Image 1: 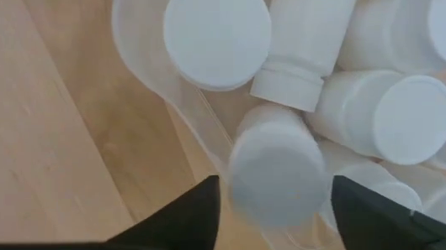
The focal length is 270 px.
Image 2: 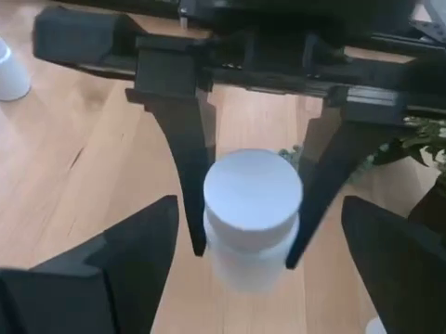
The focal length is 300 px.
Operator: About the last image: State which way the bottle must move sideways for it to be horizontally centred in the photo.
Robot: right
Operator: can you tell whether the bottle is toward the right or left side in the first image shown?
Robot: right
